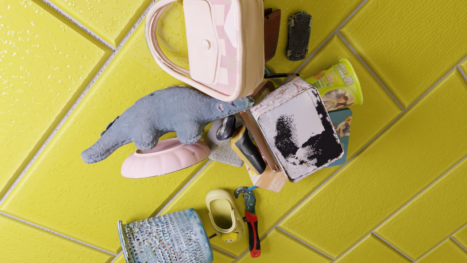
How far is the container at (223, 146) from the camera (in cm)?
77.4
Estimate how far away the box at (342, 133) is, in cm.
85.6
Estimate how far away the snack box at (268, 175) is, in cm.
83.9
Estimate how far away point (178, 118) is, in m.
0.640
